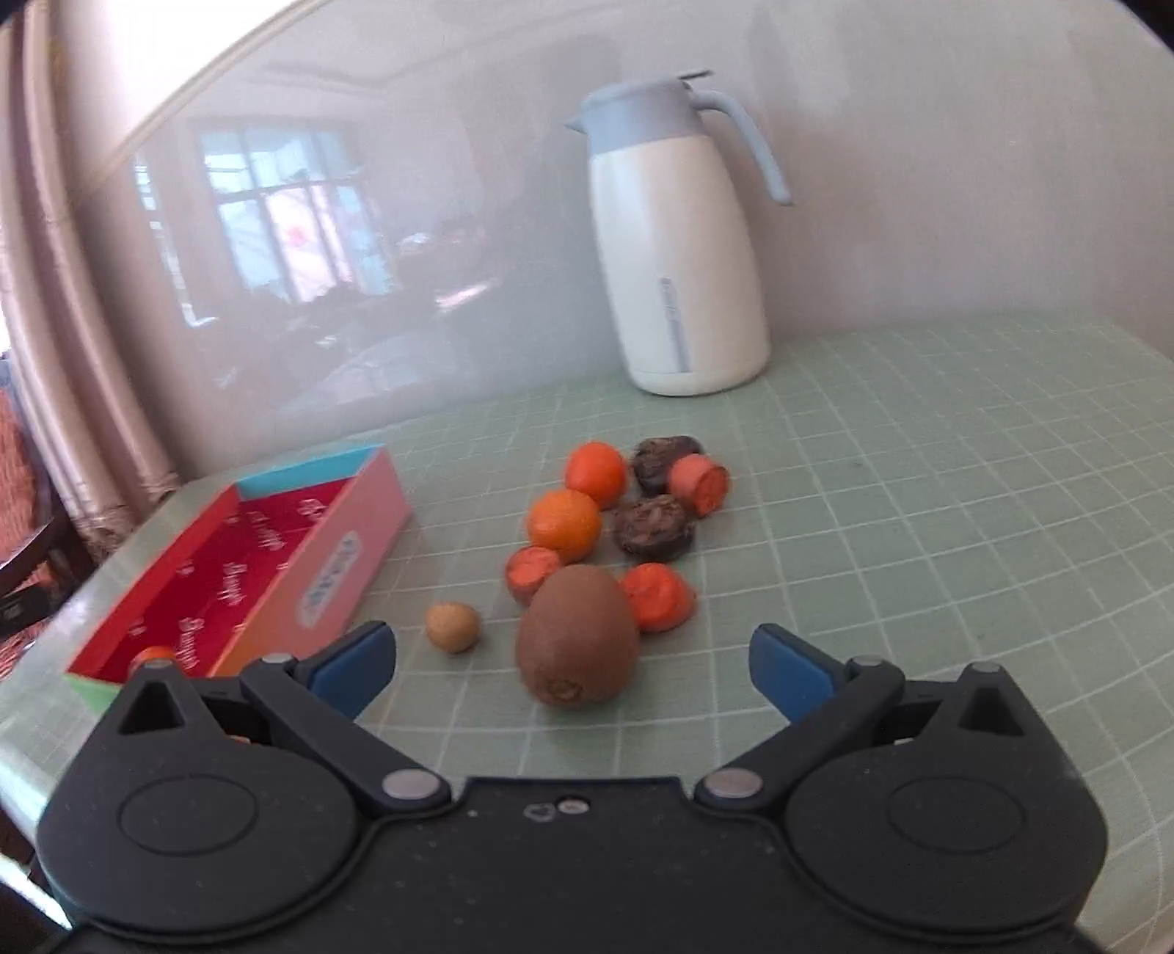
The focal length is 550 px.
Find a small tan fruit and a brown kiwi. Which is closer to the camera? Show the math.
Small tan fruit: pixel (453, 626), depth ≈ 24.4 cm
Brown kiwi: pixel (578, 635), depth ≈ 19.0 cm
Comparison: 19.0 < 24.4
Closer: brown kiwi
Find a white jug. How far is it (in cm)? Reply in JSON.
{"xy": [679, 243], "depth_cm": 37.7}
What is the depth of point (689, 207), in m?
0.365
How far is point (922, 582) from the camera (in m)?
0.208
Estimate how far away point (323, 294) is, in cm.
56.5
